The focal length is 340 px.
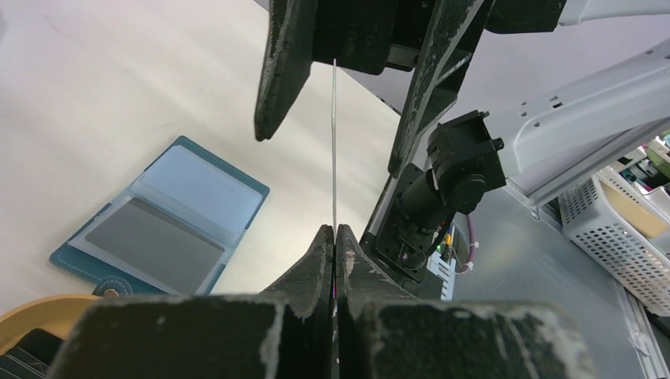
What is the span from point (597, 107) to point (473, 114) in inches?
4.32

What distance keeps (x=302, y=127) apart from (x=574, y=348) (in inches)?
17.36

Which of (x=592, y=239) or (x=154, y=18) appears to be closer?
(x=154, y=18)

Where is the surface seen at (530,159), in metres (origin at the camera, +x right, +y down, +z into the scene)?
(0.192, -0.032, 0.343)

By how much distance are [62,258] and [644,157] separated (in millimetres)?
3204

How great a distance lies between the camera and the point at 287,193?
0.37m

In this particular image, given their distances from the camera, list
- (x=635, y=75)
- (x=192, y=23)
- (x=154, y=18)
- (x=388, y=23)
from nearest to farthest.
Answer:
(x=388, y=23) → (x=635, y=75) → (x=154, y=18) → (x=192, y=23)

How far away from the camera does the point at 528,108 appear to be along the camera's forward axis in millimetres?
344

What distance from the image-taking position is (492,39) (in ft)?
1.89

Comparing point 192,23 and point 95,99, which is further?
point 192,23

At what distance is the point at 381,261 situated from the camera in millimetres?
385

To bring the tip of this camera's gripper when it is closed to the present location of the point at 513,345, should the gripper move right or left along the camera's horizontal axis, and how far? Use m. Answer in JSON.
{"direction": "right", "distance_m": 0.018}

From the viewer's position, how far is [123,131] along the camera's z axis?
0.32 metres

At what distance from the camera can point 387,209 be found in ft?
1.43

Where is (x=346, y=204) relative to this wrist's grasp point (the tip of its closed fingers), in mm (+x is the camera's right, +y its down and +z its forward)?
(9, -1, 263)

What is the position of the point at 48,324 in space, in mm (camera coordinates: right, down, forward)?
(-171, 79, 198)

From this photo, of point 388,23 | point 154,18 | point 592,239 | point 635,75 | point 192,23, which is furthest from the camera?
point 592,239

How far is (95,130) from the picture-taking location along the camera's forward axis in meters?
0.30

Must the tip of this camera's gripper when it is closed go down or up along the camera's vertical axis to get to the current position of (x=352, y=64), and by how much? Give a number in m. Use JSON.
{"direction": "up", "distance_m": 0.088}

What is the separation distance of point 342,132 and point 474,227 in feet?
0.82

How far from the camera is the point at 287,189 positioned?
1.236ft

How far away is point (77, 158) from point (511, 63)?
63.0cm

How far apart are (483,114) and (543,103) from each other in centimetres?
5.7

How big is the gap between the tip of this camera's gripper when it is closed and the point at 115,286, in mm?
148

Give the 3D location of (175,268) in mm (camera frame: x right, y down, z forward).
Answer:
(-124, 59, 255)

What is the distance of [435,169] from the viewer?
0.38 m

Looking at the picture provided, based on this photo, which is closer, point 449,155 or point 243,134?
point 449,155
